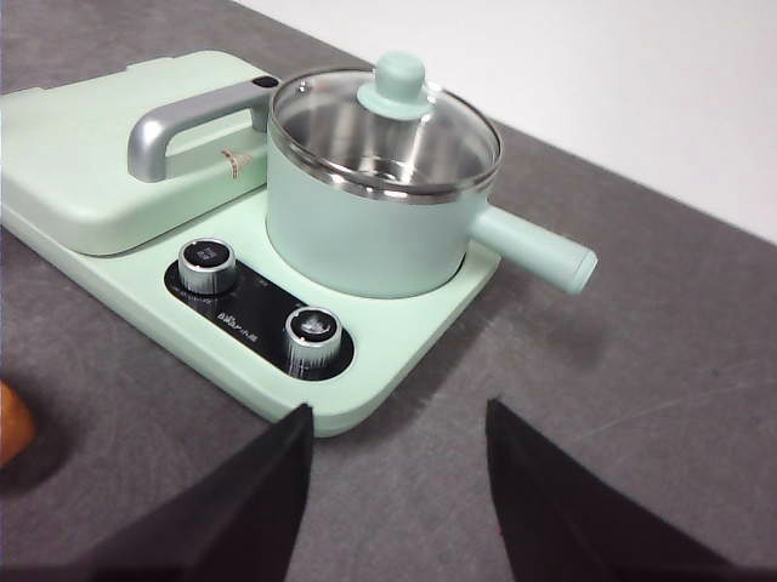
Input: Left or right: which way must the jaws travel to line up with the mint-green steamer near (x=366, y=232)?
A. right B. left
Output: B
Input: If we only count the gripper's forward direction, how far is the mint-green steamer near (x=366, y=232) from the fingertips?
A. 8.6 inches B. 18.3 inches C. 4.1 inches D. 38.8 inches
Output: A
